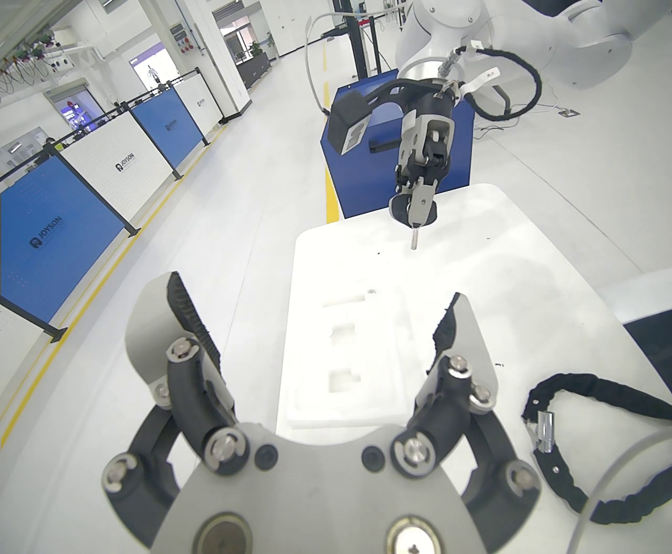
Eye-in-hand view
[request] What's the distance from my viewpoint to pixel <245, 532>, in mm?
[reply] 48 millimetres
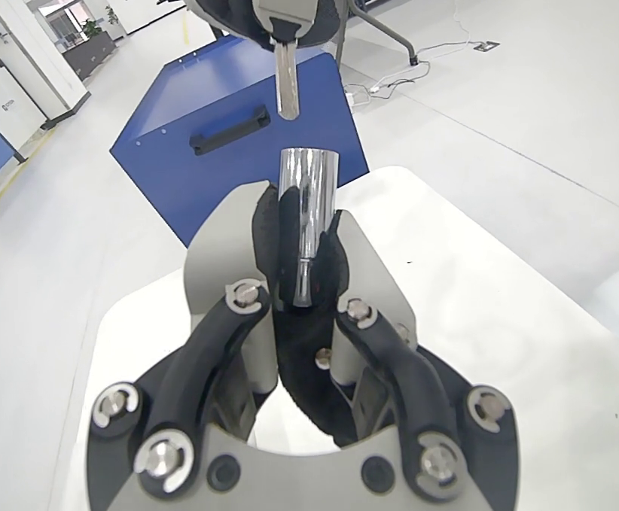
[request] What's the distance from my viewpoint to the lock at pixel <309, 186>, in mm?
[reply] 116 millimetres
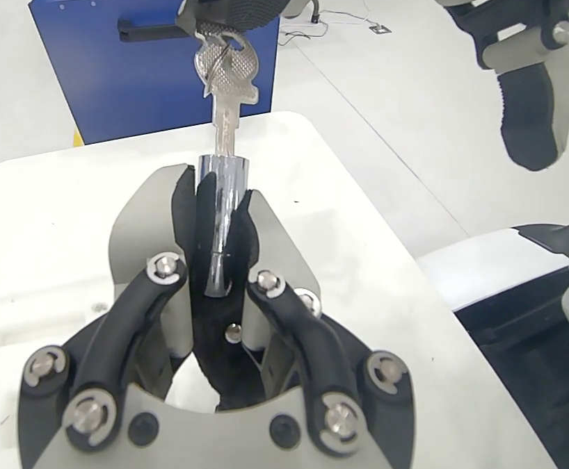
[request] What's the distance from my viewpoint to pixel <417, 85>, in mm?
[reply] 1995 millimetres
